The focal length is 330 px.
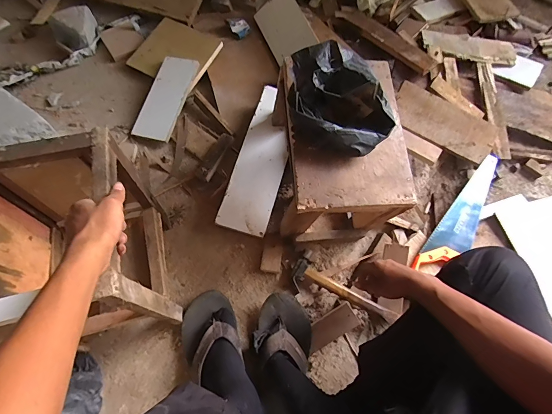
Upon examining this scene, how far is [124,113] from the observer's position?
91.7 centimetres

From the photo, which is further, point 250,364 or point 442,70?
point 442,70

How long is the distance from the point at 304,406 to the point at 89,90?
0.99 m

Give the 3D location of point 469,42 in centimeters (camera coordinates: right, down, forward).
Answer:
(60.1, -51.0, 102.4)

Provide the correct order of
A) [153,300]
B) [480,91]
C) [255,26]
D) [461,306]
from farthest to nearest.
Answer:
[255,26], [480,91], [153,300], [461,306]

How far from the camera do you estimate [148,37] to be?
3.295 feet

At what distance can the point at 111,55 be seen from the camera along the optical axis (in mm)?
1003

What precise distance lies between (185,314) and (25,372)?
0.47 metres

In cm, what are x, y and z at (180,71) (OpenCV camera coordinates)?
(-27.1, -38.5, 93.7)

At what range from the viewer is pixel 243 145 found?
851 millimetres

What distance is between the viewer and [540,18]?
1.12m

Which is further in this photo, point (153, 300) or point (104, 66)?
point (104, 66)

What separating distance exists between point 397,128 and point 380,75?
133 millimetres

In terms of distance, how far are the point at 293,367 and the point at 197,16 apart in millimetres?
1065

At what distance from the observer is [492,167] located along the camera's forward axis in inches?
34.43

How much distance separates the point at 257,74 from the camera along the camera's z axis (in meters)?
0.96

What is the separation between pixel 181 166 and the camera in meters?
0.85

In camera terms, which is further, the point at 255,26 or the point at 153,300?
the point at 255,26

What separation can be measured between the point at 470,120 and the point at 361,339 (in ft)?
2.05

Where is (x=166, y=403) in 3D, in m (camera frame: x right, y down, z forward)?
(-0.145, 0.260, 0.435)

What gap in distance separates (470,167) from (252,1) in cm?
86.5

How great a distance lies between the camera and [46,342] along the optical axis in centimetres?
26.1

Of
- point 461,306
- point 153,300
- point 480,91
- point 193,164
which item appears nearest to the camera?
point 461,306
